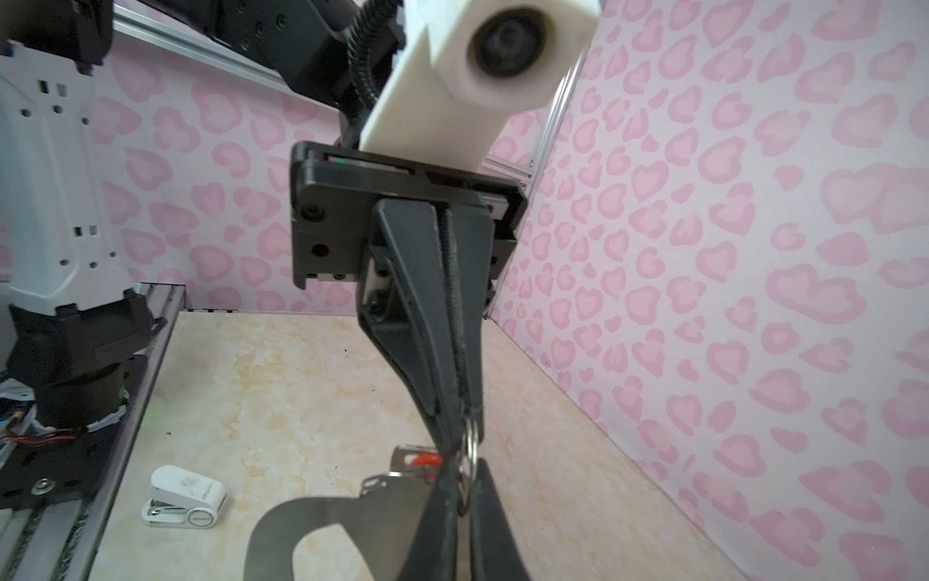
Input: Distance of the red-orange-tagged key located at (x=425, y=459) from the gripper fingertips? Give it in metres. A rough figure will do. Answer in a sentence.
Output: The distance separating the red-orange-tagged key located at (x=425, y=459) from the fingertips is 0.04 m.
